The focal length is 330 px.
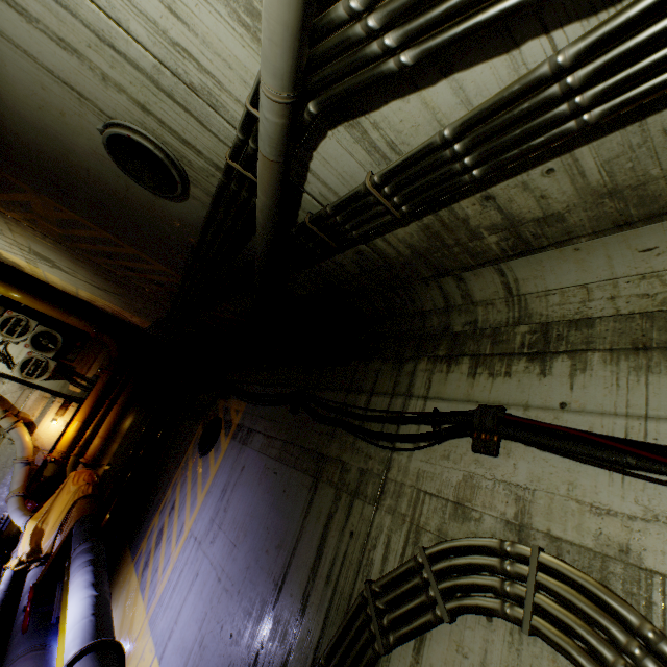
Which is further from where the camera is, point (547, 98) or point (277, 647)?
point (277, 647)

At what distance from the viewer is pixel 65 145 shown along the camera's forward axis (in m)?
3.61

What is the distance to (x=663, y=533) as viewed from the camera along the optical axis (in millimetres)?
1754

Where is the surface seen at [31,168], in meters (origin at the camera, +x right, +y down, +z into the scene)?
(-3.91, -2.14, 4.32)

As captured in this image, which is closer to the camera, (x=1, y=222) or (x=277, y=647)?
(x=277, y=647)

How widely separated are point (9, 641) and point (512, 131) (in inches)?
406

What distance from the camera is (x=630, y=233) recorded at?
7.38ft

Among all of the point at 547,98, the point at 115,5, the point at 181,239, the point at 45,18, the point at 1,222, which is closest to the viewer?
the point at 547,98

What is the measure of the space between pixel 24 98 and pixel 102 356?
34.8 ft

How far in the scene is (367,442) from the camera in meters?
3.59

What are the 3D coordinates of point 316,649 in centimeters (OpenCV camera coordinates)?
(-15, 275, 290)

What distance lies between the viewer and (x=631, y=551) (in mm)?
1808

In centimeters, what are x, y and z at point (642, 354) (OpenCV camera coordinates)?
(203, 14, 219)

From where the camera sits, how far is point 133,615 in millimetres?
5730

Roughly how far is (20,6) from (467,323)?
428 cm

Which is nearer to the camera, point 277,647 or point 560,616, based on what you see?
point 560,616

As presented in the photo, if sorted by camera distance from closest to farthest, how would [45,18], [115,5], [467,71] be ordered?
[467,71] < [115,5] < [45,18]

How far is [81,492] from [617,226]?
11374mm

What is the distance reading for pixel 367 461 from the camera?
3.51 m

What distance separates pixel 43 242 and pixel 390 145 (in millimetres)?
8074

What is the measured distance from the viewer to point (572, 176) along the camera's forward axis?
2.05 metres

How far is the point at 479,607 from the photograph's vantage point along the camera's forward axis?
2.12 m

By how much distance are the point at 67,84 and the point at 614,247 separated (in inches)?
178
